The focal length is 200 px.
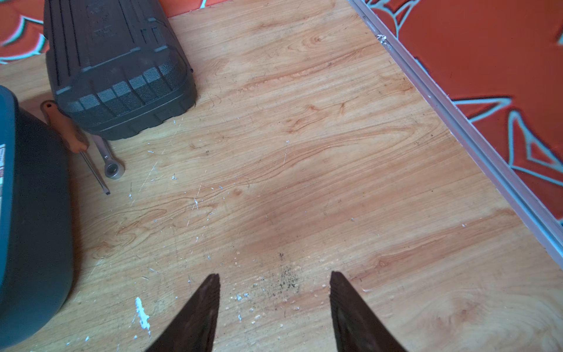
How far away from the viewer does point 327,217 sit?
207 mm

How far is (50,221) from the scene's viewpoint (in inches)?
7.42

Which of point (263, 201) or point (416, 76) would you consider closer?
point (263, 201)

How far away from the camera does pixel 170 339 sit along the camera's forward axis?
60 millimetres

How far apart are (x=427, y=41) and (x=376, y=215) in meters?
0.301

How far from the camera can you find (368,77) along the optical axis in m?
0.274

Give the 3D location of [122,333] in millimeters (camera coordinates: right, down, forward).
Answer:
(-139, 137, 179)

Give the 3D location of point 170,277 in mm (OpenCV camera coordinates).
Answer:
(-104, 96, 194)

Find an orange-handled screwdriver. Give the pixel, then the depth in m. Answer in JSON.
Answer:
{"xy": [65, 128], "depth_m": 0.251}

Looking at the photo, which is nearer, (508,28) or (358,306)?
(358,306)

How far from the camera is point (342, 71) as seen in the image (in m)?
0.281

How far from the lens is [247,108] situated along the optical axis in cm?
26.6

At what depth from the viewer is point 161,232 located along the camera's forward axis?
0.210 meters

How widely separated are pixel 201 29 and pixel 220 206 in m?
0.293

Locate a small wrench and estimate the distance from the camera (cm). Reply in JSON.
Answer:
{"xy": [110, 164], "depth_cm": 23.7}

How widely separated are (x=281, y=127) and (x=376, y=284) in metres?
0.186

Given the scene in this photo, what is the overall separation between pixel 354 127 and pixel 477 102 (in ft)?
0.649

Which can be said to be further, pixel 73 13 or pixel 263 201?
pixel 73 13

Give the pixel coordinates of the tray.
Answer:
(33,213)

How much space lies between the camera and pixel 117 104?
0.210 metres
